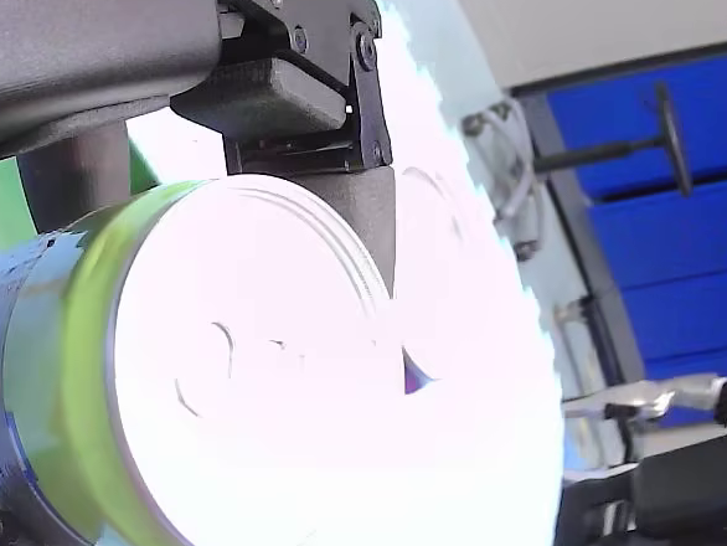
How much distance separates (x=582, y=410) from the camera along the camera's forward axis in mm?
2297

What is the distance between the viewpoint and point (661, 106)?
2049 millimetres

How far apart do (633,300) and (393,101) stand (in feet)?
9.02

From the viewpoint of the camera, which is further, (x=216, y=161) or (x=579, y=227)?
(x=579, y=227)

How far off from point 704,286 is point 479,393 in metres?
2.62

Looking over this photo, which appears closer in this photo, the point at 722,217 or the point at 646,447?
the point at 722,217

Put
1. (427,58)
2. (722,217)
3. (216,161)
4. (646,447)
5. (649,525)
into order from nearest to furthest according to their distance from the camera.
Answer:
(216,161) → (649,525) → (427,58) → (722,217) → (646,447)

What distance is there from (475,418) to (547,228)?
224.2 cm

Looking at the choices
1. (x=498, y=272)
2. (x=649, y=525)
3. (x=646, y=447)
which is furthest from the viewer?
(x=646, y=447)

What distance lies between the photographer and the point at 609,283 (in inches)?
121.00

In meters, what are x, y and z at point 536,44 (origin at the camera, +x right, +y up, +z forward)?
(0.561, 0.733, 2.480)

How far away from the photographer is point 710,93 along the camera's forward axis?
236.8 centimetres

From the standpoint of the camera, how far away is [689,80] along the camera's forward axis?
7.752 ft

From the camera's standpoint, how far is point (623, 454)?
10.344 feet

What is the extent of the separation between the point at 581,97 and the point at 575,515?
1.64 meters

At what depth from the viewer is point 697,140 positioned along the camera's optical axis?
250.5 centimetres

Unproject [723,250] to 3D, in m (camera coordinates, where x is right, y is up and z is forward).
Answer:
(1.348, 0.104, 2.766)

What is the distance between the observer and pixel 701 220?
2.71 meters

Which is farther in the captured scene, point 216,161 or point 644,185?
point 644,185

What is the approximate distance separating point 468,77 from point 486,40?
0.22 meters

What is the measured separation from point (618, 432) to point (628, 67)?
1.48 meters

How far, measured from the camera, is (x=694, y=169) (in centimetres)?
259.1

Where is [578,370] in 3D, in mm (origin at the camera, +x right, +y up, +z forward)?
(762, -333, 2807)
